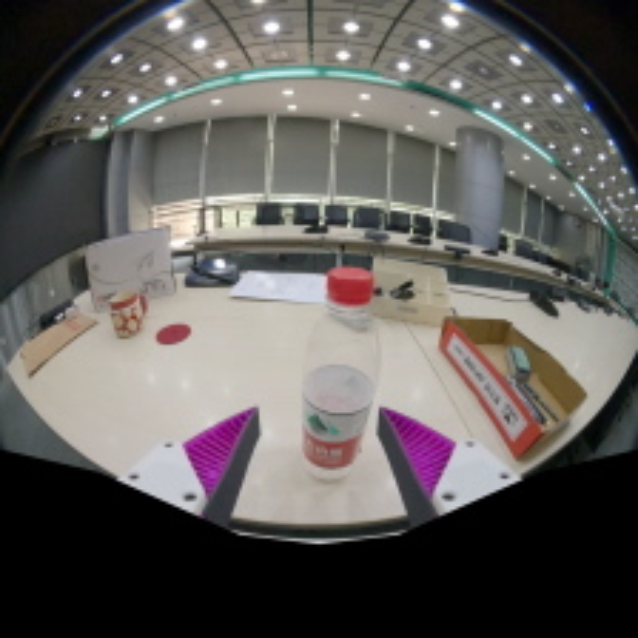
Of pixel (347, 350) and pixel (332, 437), pixel (332, 437) is lower.
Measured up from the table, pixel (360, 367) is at 0.164 m.
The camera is 0.272 m above the table.
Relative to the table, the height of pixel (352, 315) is 0.200 m.
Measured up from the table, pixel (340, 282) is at 0.221 m.
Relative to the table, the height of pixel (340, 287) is 0.218 m.
